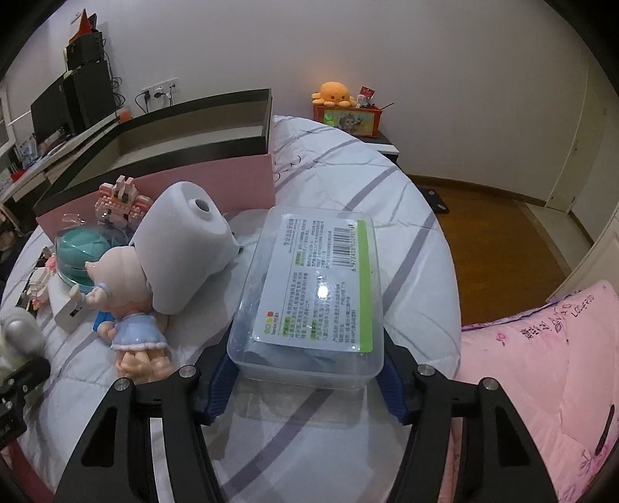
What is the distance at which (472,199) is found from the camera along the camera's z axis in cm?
146.6

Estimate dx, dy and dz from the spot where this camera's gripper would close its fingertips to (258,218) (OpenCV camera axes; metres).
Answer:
(-0.034, -0.070, 0.039)

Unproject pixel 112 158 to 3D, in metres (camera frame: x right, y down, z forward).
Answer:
(-0.312, -0.175, 0.265)

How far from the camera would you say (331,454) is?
0.077 meters

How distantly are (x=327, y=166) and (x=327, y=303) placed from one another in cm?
16.8

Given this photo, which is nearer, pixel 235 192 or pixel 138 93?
pixel 235 192

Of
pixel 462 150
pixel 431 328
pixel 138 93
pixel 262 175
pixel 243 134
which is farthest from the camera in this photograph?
pixel 462 150

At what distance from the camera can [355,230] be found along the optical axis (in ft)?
0.373

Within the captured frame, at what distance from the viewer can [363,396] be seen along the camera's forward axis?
93 millimetres

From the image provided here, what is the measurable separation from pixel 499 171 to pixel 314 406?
2223 millimetres

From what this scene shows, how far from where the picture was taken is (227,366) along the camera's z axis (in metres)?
0.084

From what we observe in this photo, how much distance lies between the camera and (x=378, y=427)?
83mm

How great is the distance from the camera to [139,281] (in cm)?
9.6

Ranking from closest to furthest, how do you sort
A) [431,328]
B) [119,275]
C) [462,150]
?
1. [119,275]
2. [431,328]
3. [462,150]

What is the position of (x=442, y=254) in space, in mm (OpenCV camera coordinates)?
(97, -8, 149)

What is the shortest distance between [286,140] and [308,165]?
7.6cm

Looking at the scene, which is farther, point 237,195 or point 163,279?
point 237,195

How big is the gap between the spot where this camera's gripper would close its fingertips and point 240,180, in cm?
11.1

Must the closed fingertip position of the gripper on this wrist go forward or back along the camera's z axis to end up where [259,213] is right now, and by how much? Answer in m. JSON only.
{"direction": "forward", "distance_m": 0.042}

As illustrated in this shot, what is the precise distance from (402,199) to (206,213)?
0.521 feet

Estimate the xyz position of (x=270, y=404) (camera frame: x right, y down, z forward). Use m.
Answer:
(-0.015, 0.061, 0.091)

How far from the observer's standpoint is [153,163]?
133 mm

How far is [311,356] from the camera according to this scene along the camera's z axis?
80mm

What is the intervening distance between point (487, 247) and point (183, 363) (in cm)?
158.4

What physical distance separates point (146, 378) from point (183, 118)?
0.364m

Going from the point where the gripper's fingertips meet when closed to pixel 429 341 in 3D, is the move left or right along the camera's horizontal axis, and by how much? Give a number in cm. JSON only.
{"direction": "right", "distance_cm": 6.5}

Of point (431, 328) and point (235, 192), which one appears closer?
point (431, 328)
